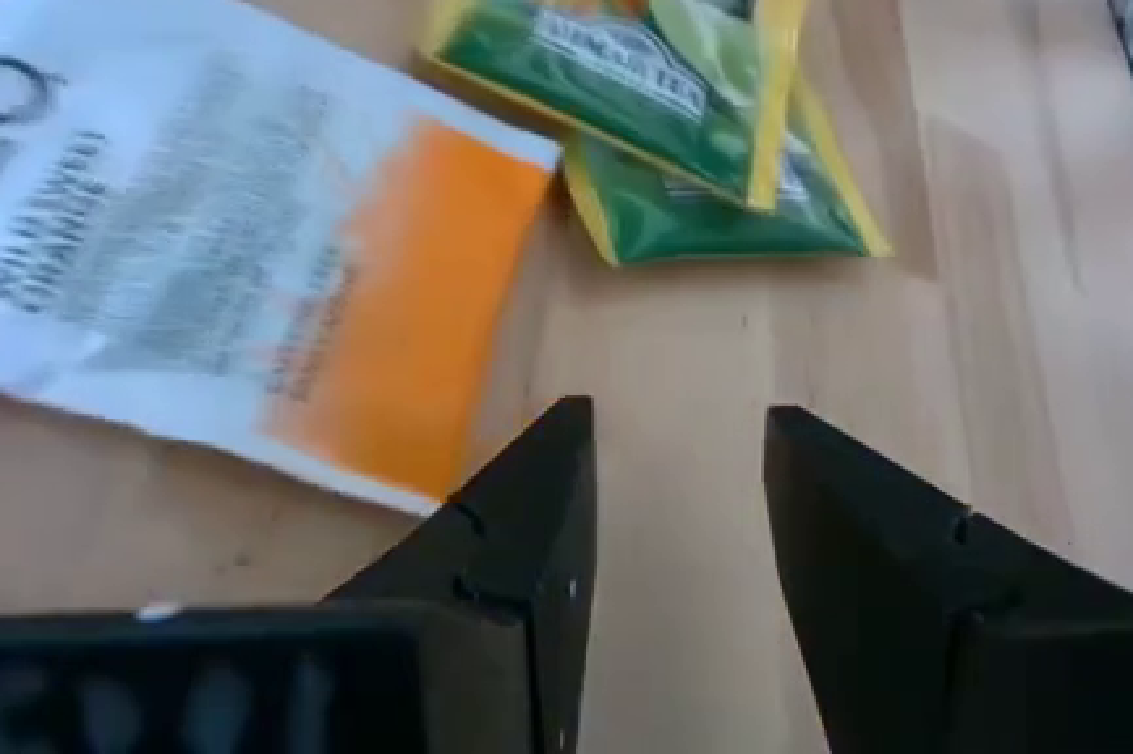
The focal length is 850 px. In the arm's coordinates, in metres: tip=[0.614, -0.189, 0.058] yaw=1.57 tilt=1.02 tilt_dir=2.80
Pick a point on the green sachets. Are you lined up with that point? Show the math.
Green sachets: pixel (647, 61)
Going straight down, the gripper lands at: (620, 486)
Gap right in the image: about -0.003 m
Gap up in the image: about 0.072 m
Image right, in the arm's axes = (cos(yaw), sin(yaw)) = (cos(1.57), sin(1.57)) = (0.001, 1.000)
Image up, in the arm's axes = (-sin(yaw), cos(yaw)) = (-1.000, 0.001)
Move = gap right * image right + gap up * image up = -0.003 * (0.001, 1.000) + 0.072 * (-1.000, 0.001) = (-0.072, -0.003) m
Target = tip + move = (0.614, -0.189) + (-0.072, -0.003) = (0.542, -0.192) m
Length of the move = sqrt((-0.072)^2 + (-0.003)^2) = 0.072 m
Lined up (within 0.02 m)? 0.072 >= 0.02, so no
